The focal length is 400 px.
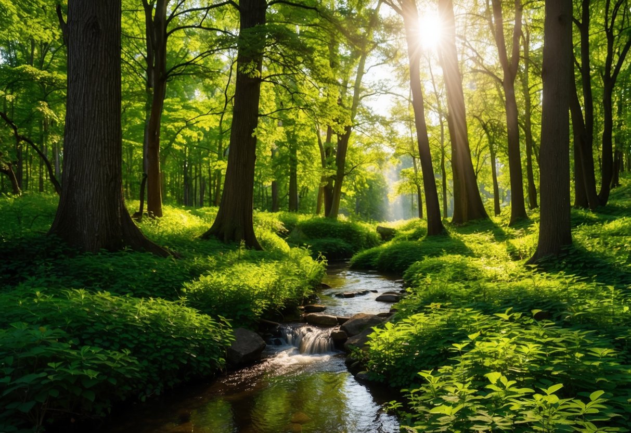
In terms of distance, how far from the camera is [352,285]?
507 inches

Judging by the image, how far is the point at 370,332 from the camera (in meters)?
7.21

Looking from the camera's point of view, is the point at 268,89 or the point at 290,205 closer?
the point at 268,89

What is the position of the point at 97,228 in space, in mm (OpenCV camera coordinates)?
(-4516, 243, 8203)

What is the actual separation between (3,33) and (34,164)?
837 inches

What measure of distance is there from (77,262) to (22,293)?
69.4 inches

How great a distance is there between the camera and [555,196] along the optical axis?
28.4ft

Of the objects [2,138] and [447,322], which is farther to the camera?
[2,138]

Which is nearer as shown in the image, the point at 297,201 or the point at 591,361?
the point at 591,361

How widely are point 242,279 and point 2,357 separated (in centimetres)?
431

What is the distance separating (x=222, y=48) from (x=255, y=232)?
649cm

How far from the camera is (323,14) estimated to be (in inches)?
469

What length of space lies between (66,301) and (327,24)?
10559 millimetres

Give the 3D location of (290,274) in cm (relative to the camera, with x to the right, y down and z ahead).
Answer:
(-65, 150, 1027)

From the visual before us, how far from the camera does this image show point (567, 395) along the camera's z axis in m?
3.55

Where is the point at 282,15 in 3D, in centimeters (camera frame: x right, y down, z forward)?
(-125, -753, 1488)

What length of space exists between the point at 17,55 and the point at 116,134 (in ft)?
76.9

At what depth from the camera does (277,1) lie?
1291cm

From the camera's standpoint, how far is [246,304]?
7.57m

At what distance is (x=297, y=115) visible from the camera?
46.7 ft

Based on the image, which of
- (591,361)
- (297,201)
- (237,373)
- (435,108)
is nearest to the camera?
(591,361)

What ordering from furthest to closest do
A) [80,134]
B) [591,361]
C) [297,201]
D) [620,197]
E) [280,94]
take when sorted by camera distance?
[297,201] → [620,197] → [280,94] → [80,134] → [591,361]

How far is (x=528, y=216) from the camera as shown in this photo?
1733 cm
